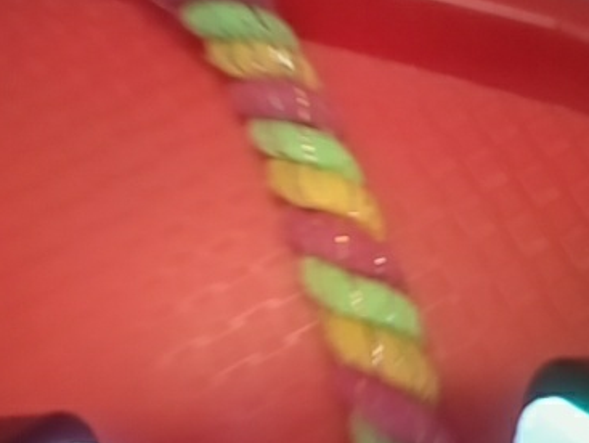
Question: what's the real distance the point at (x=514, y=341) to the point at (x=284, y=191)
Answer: about 53 mm

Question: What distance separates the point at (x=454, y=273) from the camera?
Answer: about 104 mm

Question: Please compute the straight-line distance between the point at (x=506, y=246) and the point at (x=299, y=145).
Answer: about 47 mm

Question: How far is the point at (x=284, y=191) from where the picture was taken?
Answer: about 101 mm

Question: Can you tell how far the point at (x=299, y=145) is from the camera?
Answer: about 99 mm

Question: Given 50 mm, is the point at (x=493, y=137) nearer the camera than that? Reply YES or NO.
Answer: NO

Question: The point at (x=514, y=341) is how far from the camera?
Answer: about 100 mm

